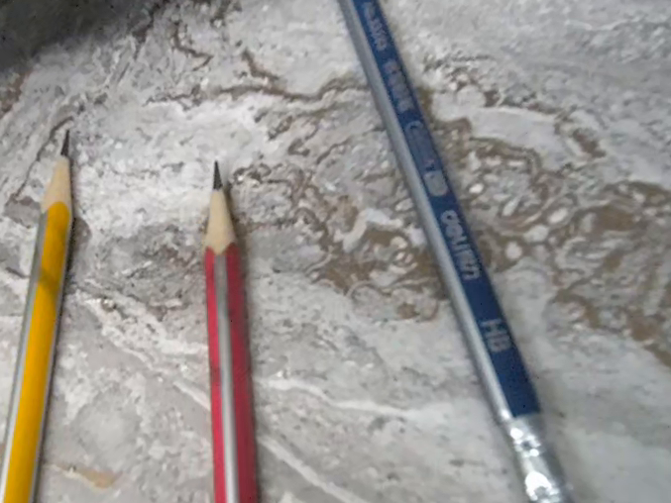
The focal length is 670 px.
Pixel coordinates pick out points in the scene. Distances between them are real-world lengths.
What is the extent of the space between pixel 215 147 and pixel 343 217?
33 mm

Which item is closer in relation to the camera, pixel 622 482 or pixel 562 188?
pixel 622 482

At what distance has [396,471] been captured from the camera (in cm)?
11.3

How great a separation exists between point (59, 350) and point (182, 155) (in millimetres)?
47

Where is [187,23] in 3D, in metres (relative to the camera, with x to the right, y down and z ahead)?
(-0.036, -0.050, 0.159)

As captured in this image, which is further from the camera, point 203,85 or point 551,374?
point 203,85

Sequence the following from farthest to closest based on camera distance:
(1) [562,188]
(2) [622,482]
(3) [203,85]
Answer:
1. (3) [203,85]
2. (1) [562,188]
3. (2) [622,482]

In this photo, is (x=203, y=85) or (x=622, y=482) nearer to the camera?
(x=622, y=482)

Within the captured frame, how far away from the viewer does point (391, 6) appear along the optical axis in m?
0.150

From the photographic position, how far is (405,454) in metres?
0.114

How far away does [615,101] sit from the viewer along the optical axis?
0.439 ft

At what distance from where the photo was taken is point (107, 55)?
160mm

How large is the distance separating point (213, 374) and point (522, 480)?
0.053 meters

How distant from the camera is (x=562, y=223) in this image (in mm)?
126

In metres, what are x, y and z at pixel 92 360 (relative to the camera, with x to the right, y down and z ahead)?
(-0.051, 0.021, 0.129)

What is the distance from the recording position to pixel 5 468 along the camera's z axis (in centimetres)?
11.5

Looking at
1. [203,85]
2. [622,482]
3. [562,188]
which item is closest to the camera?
[622,482]

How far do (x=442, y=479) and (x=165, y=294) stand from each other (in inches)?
2.43

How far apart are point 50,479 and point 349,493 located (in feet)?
0.193

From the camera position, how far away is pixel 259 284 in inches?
5.12

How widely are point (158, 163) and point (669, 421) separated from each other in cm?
10.4

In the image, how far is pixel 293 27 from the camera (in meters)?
0.153

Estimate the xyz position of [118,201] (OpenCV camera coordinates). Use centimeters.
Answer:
(-4.9, -1.0, 14.3)
